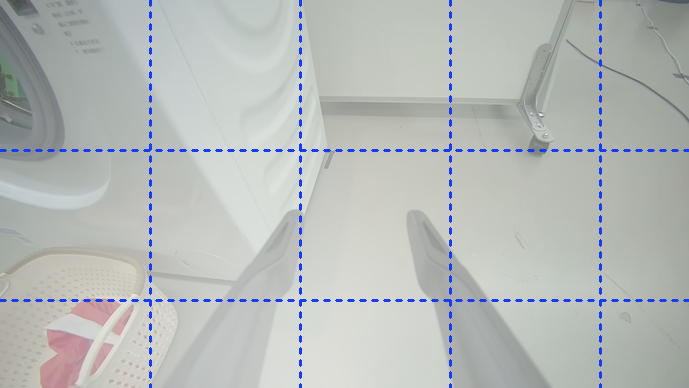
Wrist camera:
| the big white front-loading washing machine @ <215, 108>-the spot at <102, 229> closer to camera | The big white front-loading washing machine @ <215, 108>. |
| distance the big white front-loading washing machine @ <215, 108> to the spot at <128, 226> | 23.7 cm. |
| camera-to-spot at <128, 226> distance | 38.1 cm. |
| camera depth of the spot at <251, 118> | 36.5 cm. |
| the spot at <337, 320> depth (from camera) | 45.4 cm. |
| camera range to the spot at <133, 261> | 38.4 cm. |
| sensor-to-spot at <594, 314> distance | 41.8 cm. |
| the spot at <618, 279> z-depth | 45.1 cm. |
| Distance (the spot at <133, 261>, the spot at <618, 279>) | 81.1 cm. |
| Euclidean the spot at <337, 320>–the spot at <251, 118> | 34.7 cm. |
